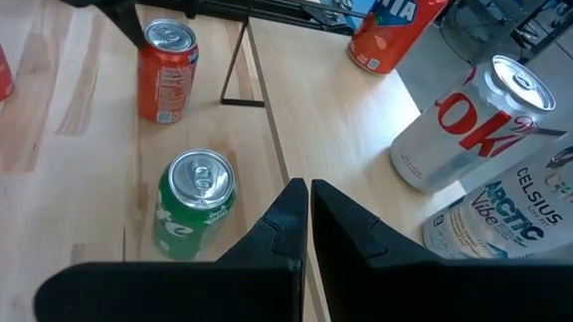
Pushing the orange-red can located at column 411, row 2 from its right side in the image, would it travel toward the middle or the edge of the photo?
The middle
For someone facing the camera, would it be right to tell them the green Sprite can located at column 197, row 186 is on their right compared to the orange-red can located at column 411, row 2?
Yes
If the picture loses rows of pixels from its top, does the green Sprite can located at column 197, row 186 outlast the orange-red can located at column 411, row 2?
Yes
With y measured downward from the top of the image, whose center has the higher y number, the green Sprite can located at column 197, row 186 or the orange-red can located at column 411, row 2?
The green Sprite can
